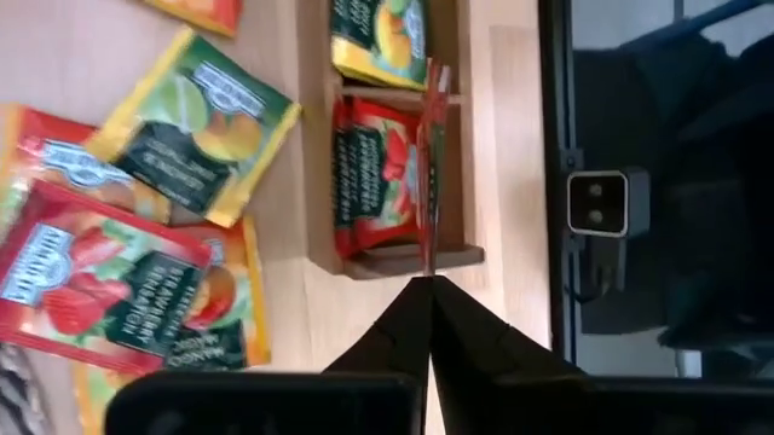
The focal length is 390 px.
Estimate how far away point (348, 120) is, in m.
0.171
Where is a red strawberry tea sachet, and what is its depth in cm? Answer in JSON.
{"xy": [103, 271], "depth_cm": 16.3}
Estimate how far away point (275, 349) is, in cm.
20.8
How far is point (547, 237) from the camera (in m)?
0.292
